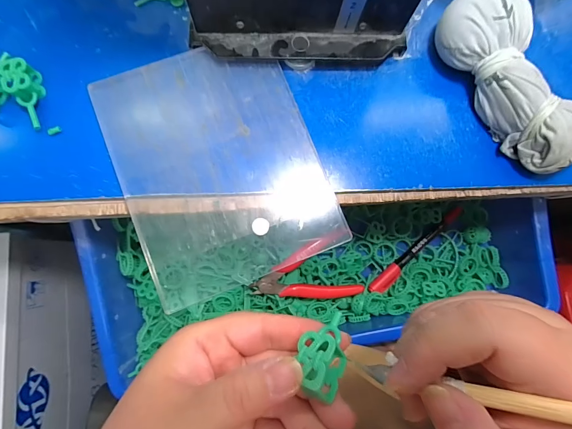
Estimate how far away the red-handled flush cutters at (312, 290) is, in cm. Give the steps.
Endpoints: (254, 282), (364, 290)
Physical size ≈ 11.7 cm
Apparent size = sqrt((364 - 254)^2 + (290 - 282)^2) = 110 px
Focal length ≈ 330 px
Depth = focal length * physical size / apparent size = 330 * 11.7 / 110 = 35.1 cm
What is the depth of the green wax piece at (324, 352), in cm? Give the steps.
Endpoints: (338, 311), (326, 404)
Physical size ≈ 4.2 cm
Apparent size = sqrt((338 - 326)^2 + (404 - 311)^2) = 94 px
Depth = focal length * physical size / apparent size = 330 * 4.2 / 94 = 14.7 cm
